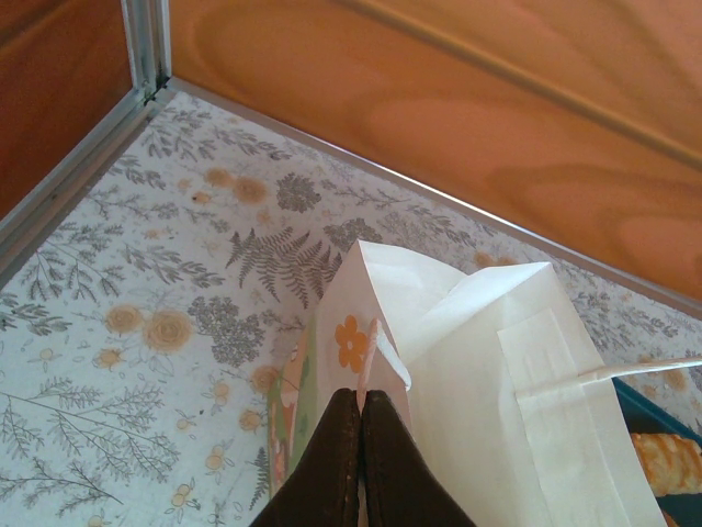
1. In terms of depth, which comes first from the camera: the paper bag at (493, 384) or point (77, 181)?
the paper bag at (493, 384)
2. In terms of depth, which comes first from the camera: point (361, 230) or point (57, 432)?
point (57, 432)
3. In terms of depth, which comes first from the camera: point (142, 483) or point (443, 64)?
point (142, 483)
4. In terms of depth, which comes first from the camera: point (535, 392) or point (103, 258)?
point (535, 392)
